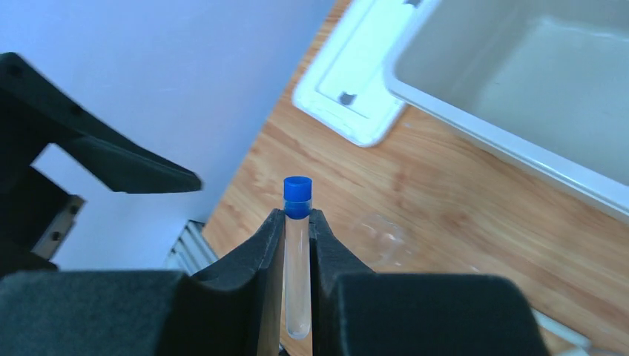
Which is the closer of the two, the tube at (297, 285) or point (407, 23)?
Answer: tube at (297, 285)
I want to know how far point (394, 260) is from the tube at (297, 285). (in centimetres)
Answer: 26.9
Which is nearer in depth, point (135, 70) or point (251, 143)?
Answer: point (135, 70)
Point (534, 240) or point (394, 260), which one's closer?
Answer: point (534, 240)
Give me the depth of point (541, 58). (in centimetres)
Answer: 35.8
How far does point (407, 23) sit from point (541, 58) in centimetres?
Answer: 20.4
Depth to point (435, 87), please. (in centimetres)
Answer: 34.8
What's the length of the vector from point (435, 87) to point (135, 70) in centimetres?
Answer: 44.9
